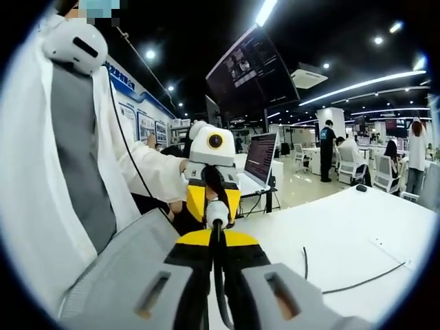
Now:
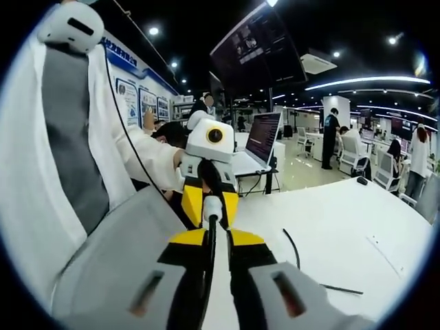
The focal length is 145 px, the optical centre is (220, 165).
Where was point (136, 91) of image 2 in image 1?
[134, 114]
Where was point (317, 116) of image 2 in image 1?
[313, 130]
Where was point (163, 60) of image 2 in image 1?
[160, 84]
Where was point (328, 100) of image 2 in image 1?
[323, 113]
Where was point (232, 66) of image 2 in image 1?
[227, 89]
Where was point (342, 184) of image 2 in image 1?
[342, 194]
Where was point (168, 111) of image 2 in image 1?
[166, 135]
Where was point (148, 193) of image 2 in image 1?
[152, 215]
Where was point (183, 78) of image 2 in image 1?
[180, 101]
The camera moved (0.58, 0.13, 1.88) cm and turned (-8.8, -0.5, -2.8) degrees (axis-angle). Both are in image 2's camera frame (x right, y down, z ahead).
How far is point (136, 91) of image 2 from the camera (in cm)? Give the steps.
Same point in image 1: (134, 114)
Lens distortion: too large to triangulate
Depth by eye ~ 202.3 cm
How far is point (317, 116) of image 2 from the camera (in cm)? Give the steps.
Same point in image 1: (313, 130)
Lens distortion: too large to triangulate
Depth by eye ~ 459.8 cm
